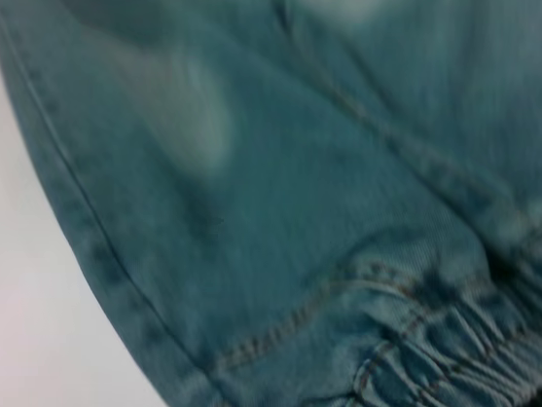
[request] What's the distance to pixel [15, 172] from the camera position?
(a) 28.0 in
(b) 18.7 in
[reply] b
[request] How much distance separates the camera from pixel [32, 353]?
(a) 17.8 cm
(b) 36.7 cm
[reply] b
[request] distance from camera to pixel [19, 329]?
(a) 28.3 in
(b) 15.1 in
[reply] b
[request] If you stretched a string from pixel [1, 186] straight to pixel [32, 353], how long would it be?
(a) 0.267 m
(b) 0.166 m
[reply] b
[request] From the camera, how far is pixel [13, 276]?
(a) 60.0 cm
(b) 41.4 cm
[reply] b
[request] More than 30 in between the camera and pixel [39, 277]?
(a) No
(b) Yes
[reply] a
